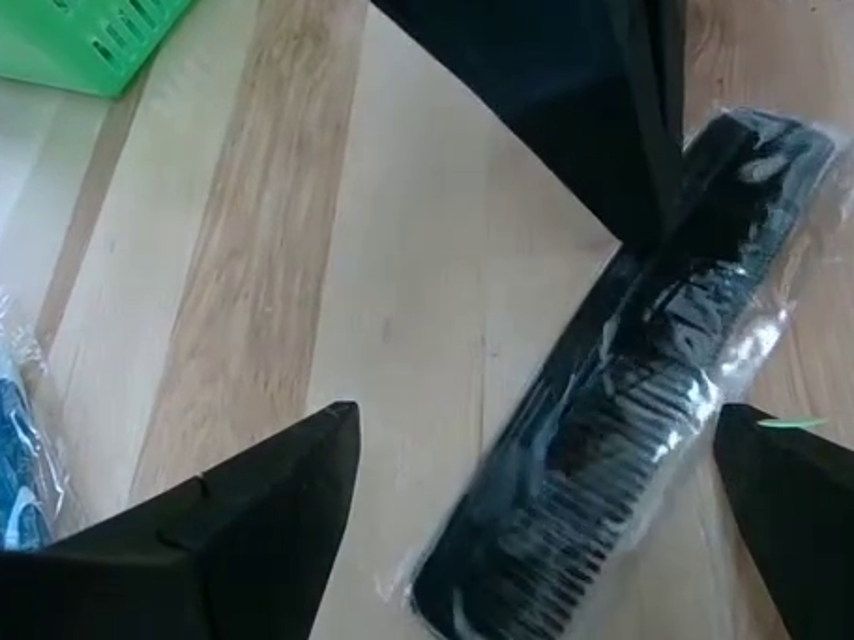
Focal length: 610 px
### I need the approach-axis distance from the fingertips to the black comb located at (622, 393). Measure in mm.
About 12 mm.

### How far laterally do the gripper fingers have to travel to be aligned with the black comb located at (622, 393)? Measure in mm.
Right: 17 mm.

